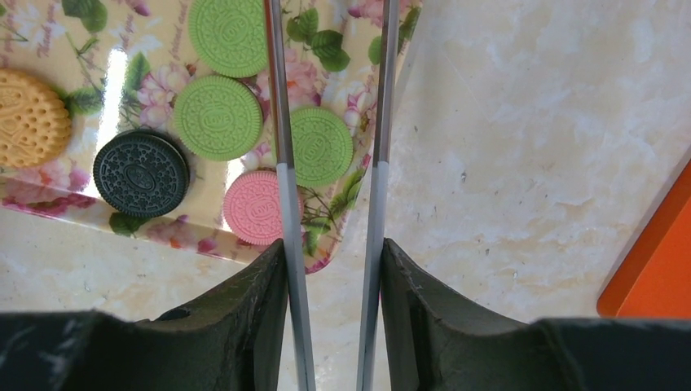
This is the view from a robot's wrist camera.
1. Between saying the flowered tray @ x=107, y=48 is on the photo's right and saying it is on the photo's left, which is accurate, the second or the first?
The second
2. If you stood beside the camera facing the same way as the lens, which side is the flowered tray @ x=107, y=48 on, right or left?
Left
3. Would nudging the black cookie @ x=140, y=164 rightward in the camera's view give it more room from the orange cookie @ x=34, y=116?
Yes
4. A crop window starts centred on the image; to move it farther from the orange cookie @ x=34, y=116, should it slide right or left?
Right
